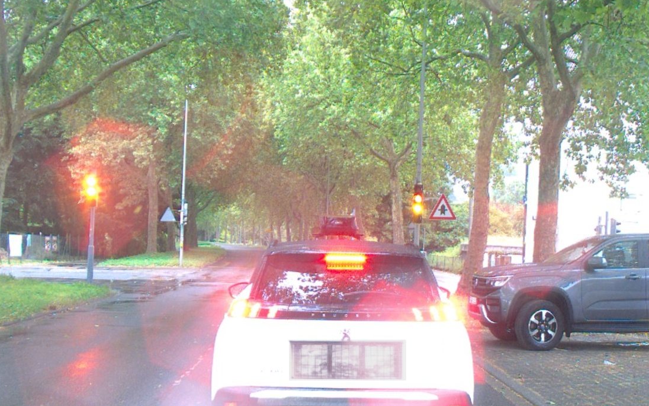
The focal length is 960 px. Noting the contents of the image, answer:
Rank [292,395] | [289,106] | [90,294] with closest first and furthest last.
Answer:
[292,395], [90,294], [289,106]

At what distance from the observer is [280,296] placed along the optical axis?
238 inches

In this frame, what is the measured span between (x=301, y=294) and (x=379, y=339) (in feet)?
1.83

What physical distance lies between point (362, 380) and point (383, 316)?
0.40m

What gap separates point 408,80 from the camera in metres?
35.1

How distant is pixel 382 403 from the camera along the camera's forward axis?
5892 millimetres

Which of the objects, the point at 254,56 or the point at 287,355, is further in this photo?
the point at 254,56

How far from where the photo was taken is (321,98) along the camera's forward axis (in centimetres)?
4543

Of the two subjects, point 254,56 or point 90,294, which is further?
point 254,56

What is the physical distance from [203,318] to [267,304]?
1.36 ft

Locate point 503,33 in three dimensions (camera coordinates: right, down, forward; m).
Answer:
(4.66, -4.21, 24.96)

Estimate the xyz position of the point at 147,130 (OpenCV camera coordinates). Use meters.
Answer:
(-10.01, -3.91, 54.99)

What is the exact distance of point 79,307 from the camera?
854 inches

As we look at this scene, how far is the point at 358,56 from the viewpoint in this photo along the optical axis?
101 ft

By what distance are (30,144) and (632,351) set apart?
2182 inches

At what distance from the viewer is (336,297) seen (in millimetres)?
5947

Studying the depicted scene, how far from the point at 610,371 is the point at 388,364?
23.6 ft

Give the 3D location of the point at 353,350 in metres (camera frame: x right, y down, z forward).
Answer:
(0.18, 0.87, 5.88)

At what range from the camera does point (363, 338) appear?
19.4 ft

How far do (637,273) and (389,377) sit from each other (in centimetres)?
1014

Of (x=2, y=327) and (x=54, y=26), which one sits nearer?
(x=2, y=327)

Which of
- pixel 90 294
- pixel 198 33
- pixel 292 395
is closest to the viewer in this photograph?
pixel 292 395

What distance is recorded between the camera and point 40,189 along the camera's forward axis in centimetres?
6591
